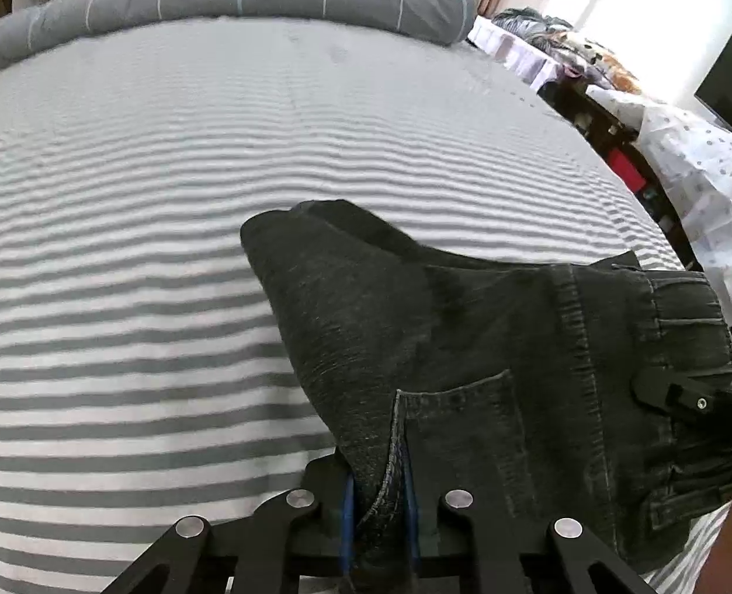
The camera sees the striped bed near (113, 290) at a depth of 18.2 centimeters.
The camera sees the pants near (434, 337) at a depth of 17.4 centimeters.
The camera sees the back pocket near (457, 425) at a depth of 15.3 centimeters.
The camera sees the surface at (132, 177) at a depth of 23.9 centimeters.
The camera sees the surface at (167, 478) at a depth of 13.3 centimeters.
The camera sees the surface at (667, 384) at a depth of 12.5 centimeters.
